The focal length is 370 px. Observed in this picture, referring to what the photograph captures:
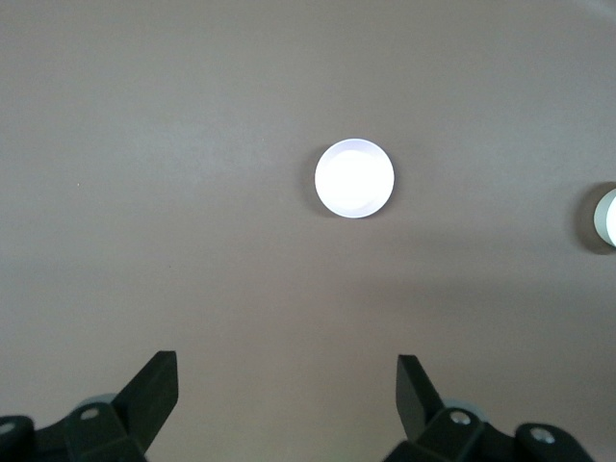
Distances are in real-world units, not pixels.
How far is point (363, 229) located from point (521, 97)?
0.33m

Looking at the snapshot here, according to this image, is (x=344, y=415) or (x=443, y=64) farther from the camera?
(x=344, y=415)

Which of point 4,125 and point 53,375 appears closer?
point 4,125

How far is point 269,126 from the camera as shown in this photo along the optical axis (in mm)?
610

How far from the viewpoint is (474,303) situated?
629mm

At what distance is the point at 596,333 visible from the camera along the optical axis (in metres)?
0.62

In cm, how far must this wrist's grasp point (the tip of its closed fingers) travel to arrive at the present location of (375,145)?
46.7

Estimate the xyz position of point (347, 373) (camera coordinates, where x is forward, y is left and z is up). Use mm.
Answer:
(654, -65, -244)

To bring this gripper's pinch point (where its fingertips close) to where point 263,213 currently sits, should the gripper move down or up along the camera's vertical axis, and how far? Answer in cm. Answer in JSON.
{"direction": "up", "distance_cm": 9.9}

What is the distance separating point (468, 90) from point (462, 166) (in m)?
0.12

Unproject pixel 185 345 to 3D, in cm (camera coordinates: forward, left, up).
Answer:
(66.1, 22.4, -19.5)

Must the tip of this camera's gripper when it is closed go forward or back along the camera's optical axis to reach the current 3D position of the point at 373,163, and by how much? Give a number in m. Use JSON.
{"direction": "forward", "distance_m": 0.424}

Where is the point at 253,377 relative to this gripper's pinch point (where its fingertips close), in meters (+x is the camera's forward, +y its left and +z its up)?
(0.499, 0.092, -0.192)

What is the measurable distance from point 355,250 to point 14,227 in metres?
0.60

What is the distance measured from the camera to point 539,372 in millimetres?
637

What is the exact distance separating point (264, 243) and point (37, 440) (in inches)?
20.96

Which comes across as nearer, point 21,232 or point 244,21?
point 244,21

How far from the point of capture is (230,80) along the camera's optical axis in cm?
60.4

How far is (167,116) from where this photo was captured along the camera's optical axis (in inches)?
24.19

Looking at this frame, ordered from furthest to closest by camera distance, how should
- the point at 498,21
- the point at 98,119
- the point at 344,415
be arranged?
the point at 344,415 → the point at 98,119 → the point at 498,21

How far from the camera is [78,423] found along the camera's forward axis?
10.3 centimetres

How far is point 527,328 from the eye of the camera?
63.0 cm

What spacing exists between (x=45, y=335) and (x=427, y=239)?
700 millimetres

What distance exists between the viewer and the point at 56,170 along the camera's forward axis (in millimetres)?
633

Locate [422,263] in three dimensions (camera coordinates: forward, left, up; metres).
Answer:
(0.626, -0.186, -0.047)

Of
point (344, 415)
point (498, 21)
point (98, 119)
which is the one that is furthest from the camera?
point (344, 415)

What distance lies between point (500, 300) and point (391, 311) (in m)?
0.18
